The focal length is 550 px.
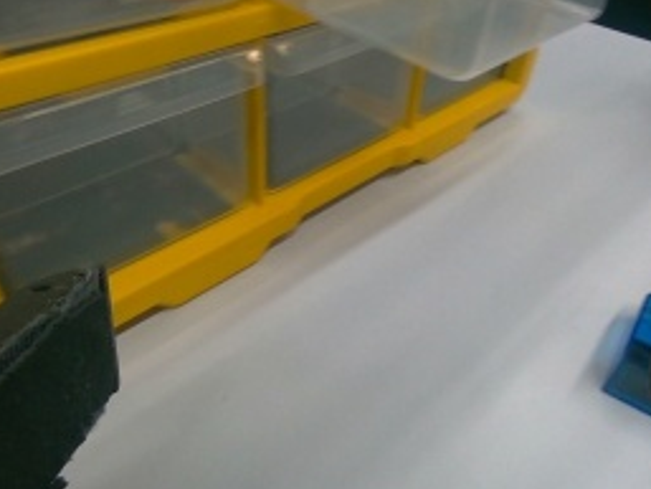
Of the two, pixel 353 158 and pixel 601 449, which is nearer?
pixel 601 449

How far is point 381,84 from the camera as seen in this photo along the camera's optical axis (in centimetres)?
30.7

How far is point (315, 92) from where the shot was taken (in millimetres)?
269

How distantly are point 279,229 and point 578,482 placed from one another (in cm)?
17.2

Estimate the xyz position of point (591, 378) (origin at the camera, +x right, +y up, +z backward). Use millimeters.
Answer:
(117, -59, -239)

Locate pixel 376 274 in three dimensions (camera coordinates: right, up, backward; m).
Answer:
(0.026, -0.016, -0.281)

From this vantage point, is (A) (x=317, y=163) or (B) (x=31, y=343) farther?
(A) (x=317, y=163)

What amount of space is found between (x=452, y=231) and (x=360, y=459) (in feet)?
0.489

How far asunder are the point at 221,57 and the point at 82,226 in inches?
3.28

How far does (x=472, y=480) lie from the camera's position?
0.660 ft

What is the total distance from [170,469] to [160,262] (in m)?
0.087

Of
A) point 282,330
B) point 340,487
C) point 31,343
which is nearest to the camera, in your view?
point 31,343

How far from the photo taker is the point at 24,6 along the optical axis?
0.156 m

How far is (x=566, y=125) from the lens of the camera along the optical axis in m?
0.420

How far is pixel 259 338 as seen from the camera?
0.805 ft

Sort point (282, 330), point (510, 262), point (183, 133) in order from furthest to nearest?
point (510, 262) → point (282, 330) → point (183, 133)

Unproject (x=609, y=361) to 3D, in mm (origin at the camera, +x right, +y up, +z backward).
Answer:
(129, -53, -246)

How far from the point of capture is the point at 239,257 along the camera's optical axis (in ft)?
0.882

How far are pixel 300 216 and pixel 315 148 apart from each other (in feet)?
0.121

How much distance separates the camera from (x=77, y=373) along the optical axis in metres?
0.076

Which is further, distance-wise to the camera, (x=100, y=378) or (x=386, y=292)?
(x=386, y=292)

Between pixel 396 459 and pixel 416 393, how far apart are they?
0.031m

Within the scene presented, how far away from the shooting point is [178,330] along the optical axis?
0.807 feet
